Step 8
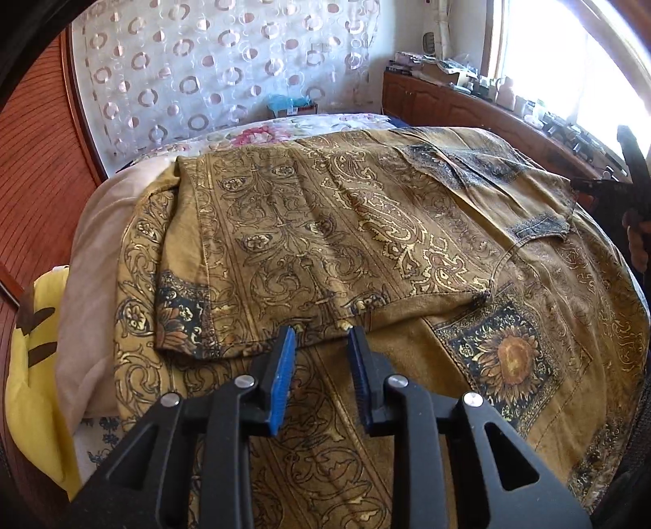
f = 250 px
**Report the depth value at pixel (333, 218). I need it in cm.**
18.3 cm.

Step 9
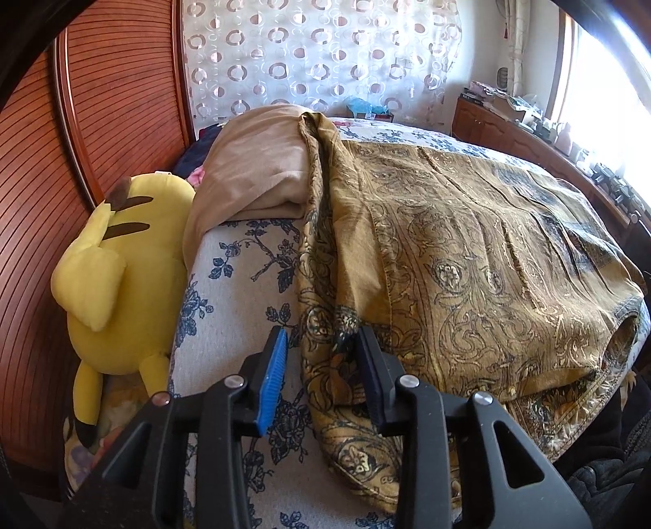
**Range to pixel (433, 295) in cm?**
12.4 cm.

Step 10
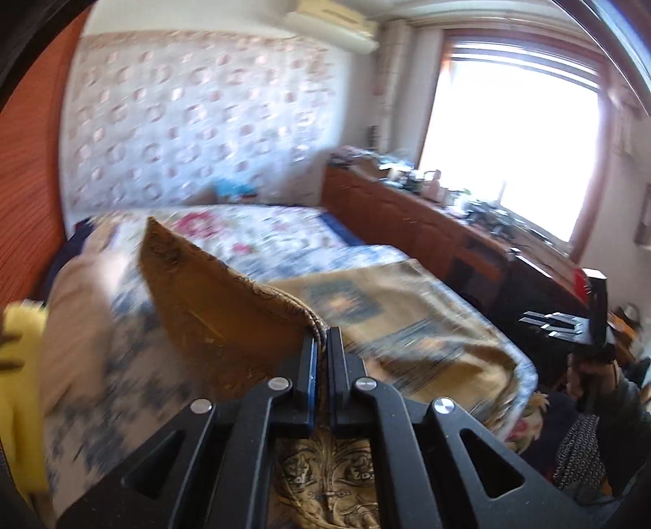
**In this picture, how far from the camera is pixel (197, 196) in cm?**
182.4 cm.

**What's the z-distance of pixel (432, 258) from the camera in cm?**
145.9 cm.

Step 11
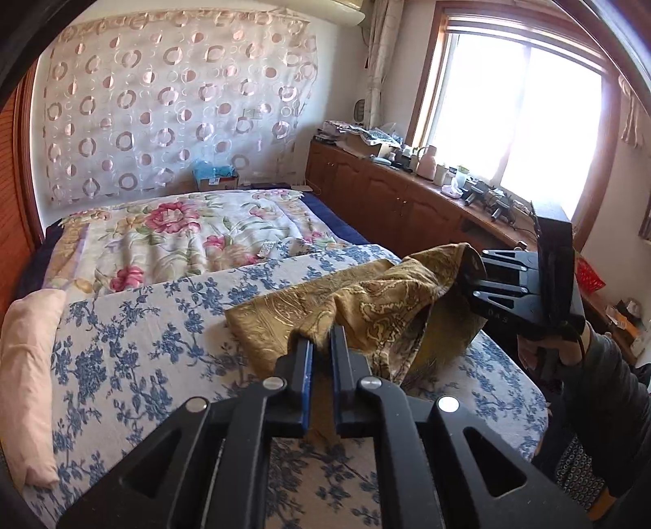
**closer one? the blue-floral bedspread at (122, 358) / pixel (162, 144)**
The blue-floral bedspread at (122, 358).

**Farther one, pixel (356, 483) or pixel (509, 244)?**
Pixel (509, 244).

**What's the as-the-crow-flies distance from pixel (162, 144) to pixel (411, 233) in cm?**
184.5 cm.

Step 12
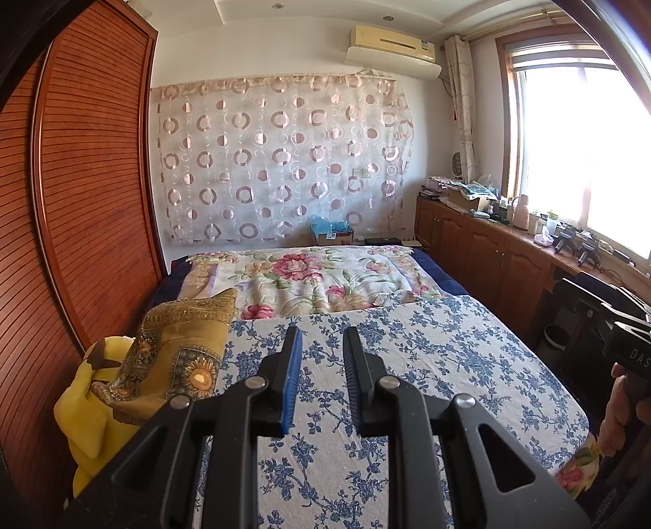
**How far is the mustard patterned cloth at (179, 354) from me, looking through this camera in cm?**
29.7 cm.

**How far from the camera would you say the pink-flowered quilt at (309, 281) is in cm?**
115.8 cm.

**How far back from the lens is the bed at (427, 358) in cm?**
38.6 cm.

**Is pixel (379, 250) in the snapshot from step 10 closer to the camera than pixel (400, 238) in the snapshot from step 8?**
No.

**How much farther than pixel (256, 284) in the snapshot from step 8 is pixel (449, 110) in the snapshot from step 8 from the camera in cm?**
110.9 cm.

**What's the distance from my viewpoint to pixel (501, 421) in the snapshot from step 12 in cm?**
24.1 cm.

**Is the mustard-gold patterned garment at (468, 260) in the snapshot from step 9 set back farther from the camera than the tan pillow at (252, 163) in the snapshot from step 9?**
No.

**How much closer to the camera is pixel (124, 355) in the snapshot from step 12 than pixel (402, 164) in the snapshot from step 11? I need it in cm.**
123.7 cm.

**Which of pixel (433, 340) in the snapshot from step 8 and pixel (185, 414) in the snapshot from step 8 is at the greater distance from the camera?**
Pixel (433, 340) in the snapshot from step 8.

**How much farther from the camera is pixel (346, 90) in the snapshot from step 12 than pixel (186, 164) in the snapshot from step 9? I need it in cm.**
99.8 cm.

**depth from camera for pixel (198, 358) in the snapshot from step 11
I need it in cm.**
22.7 cm.

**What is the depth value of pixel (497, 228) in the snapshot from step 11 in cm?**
101.2 cm.

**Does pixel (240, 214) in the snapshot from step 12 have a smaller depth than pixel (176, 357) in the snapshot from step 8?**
No.

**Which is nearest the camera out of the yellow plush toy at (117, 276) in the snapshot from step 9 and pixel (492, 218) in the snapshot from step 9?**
Pixel (492, 218) in the snapshot from step 9.

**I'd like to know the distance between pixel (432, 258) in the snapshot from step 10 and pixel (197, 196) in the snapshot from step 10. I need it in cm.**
183.9 cm.

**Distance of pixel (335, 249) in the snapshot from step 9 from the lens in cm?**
14.3 cm.

